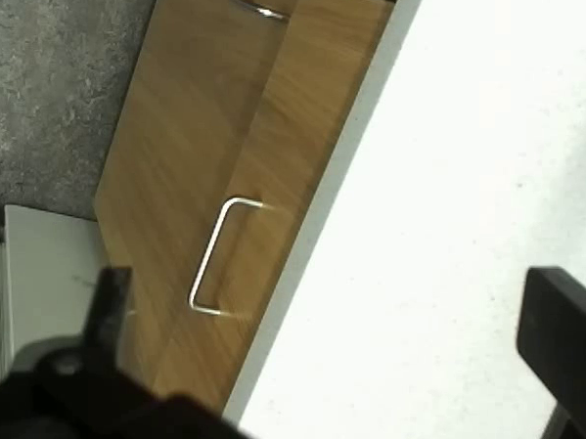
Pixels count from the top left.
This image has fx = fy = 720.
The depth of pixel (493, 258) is 51.9cm.
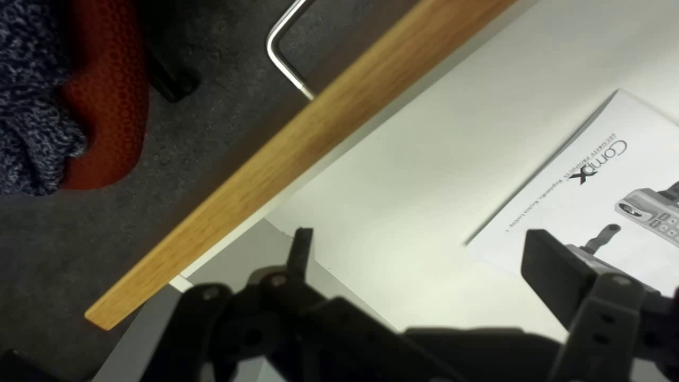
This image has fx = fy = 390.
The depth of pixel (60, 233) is 148.5cm.
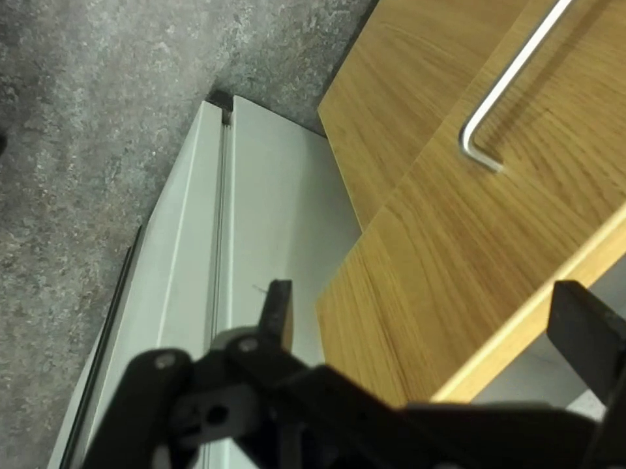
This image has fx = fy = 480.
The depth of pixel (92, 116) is 96.1cm.
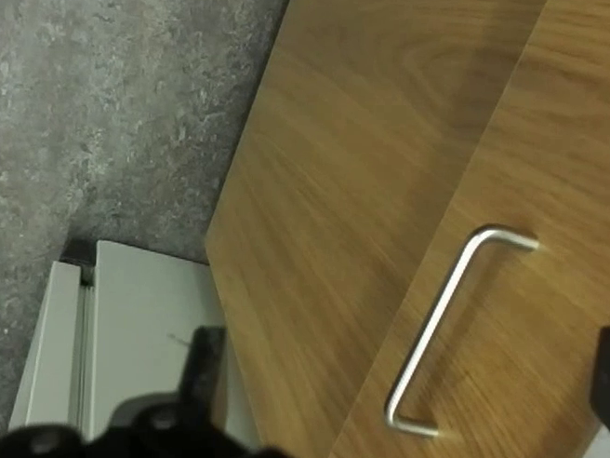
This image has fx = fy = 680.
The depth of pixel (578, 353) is 25.8cm.
